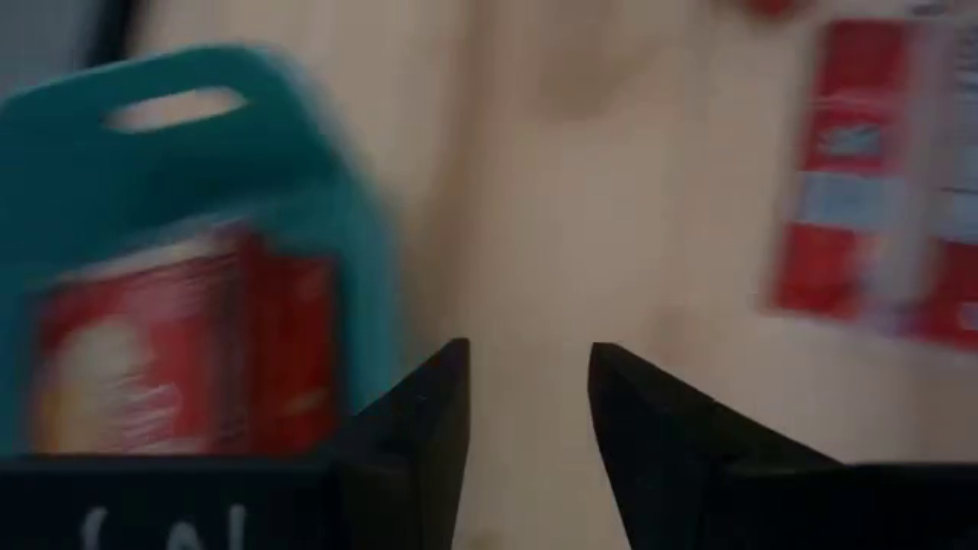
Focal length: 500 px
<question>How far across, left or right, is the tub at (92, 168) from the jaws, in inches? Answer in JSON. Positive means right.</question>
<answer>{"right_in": -8.4}</answer>
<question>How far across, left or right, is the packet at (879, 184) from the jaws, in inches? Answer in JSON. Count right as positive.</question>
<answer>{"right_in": 7.7}</answer>
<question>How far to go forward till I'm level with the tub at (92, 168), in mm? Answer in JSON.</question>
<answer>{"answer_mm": 155}</answer>
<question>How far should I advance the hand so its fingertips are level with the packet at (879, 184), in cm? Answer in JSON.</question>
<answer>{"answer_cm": 16.9}</answer>
